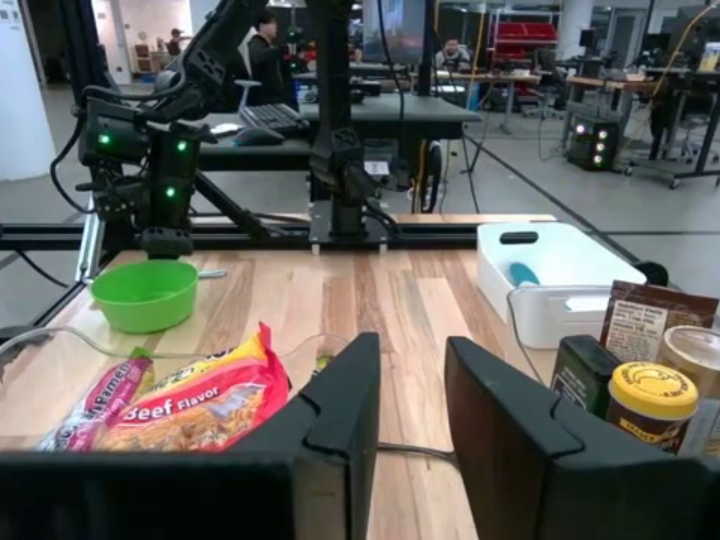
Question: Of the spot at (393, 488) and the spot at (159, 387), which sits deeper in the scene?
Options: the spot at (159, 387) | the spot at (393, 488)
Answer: the spot at (393, 488)

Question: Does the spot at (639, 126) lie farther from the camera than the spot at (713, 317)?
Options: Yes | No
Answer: Yes

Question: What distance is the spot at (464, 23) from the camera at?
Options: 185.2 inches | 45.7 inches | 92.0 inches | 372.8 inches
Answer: 185.2 inches

